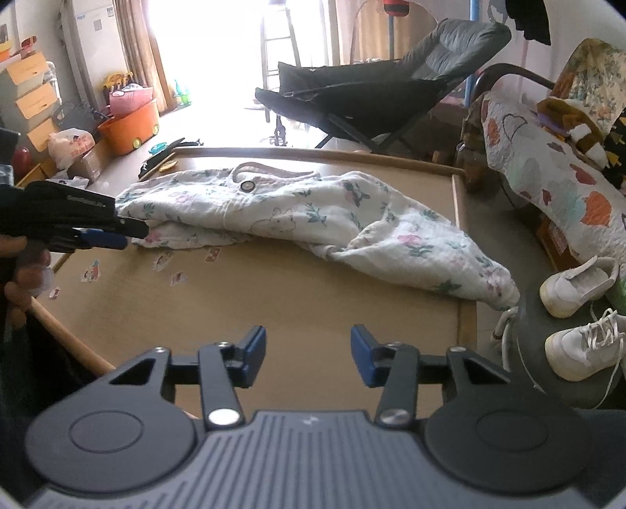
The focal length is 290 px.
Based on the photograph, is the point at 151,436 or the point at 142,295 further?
the point at 142,295

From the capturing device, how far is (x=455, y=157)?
3.603ft

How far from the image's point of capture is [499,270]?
0.215 metres

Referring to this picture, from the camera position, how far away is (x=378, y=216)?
11.15 inches

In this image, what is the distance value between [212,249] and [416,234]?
194 millimetres

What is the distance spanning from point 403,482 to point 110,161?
2481mm

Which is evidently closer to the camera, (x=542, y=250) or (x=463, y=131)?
(x=542, y=250)

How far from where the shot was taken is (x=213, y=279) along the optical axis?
251mm

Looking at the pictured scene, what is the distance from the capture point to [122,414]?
0.049 metres

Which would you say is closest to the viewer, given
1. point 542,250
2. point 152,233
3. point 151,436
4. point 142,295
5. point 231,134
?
point 151,436

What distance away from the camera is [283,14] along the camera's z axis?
4.621ft

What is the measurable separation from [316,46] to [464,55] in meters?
1.648

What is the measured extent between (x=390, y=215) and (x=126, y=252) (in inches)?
11.58

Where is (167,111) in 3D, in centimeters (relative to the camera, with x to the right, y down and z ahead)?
(-149.8, -159.5, 249.2)

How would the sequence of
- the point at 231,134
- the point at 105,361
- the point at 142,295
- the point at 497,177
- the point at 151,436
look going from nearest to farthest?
the point at 151,436 < the point at 105,361 < the point at 142,295 < the point at 497,177 < the point at 231,134

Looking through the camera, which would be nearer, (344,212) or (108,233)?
(108,233)

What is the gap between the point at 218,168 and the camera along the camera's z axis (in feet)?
1.266

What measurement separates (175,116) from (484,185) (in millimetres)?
2621

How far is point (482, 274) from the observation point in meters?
0.206

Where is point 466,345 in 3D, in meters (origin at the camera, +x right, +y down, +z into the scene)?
(0.114, 0.059, 0.183)

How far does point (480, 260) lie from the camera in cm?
21.7

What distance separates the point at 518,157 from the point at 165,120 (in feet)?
9.048

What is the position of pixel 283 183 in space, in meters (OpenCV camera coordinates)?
(-0.027, -0.083, 0.293)
